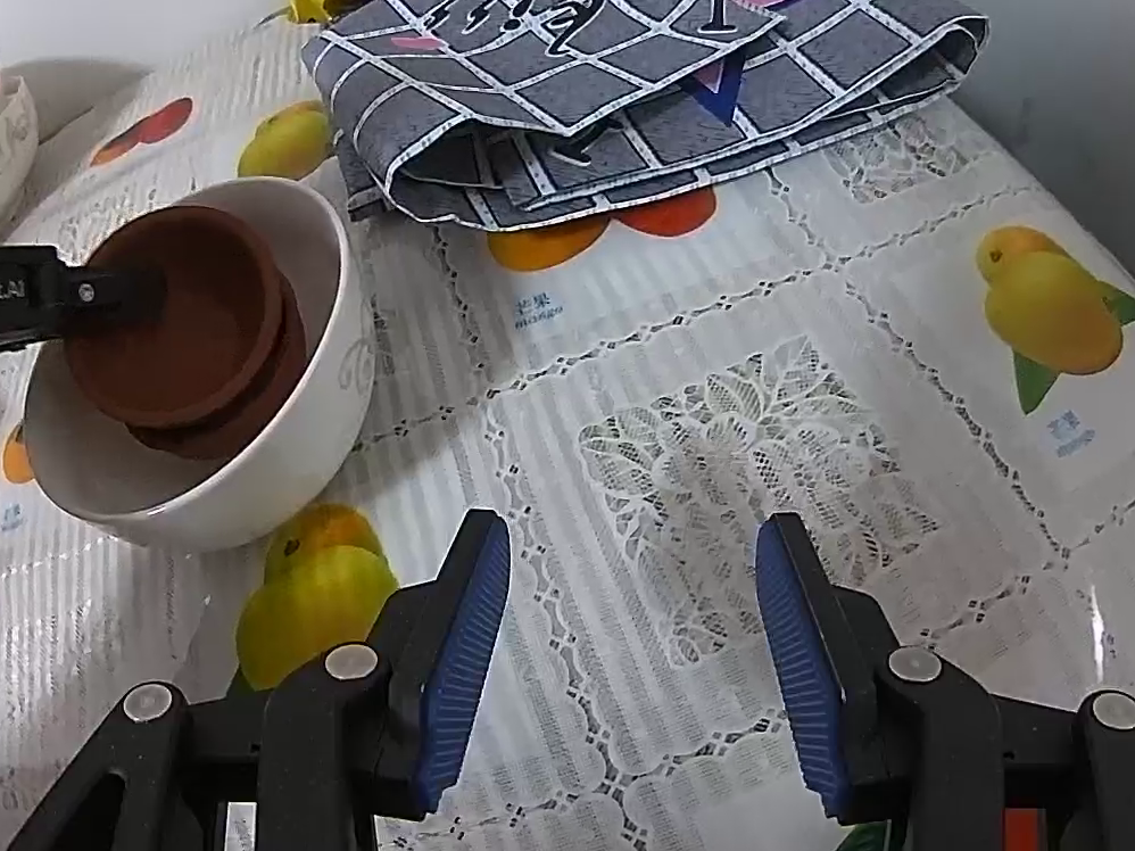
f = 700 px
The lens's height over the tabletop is 0.173 metres.
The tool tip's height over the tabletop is 0.048 metres.
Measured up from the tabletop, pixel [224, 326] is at 0.049 metres.
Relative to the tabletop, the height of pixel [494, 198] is 0.022 metres.
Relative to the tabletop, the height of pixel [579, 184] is 0.022 metres.
